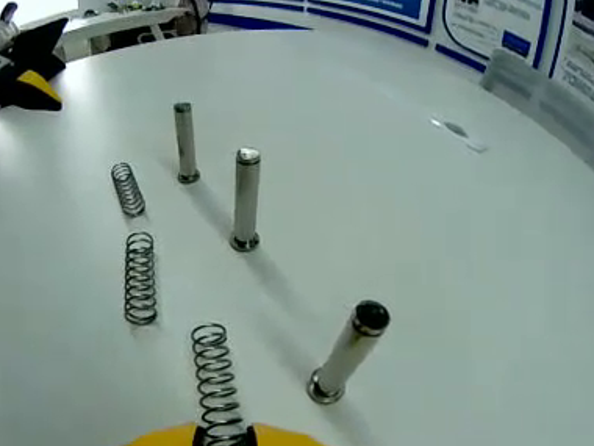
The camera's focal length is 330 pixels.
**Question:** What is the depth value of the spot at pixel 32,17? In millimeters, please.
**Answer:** The camera is 2366 mm from the spot at pixel 32,17.

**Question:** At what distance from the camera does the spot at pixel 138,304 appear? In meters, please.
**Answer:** Somewhere near 0.148 m.

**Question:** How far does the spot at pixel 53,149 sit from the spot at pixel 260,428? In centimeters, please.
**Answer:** I get 31.0 cm.

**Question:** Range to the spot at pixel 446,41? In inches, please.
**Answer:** Close to 70.0 in.

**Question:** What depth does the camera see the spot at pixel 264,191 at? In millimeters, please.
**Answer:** 232 mm from the camera.

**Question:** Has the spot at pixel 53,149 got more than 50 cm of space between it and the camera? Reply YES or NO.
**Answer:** NO

